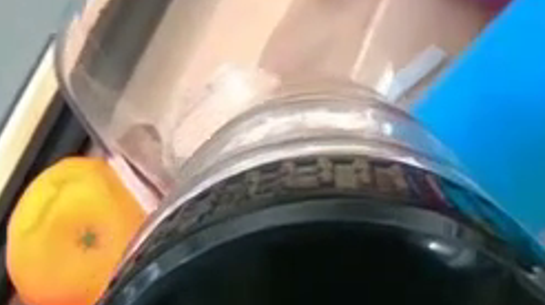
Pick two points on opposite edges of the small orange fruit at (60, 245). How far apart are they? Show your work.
True size: about 6.1 cm
Opposite edges: (27, 303), (108, 164)
Size in pixels = sqrt((108 - 27)^2 + (303 - 164)^2) = 161 px
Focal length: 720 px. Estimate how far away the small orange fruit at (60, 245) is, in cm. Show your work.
Distance from the camera = focal length * true size / size in pixels = 720 * 6.1 / 161 = 27.3 cm
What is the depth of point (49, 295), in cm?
26.8
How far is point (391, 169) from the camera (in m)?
0.087
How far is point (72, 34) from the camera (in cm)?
34.4
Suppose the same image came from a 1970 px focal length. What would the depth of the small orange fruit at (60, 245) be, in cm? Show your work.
Distance from the camera = focal length * true size / size in pixels = 1970 * 6.1 / 161 = 74.6 cm
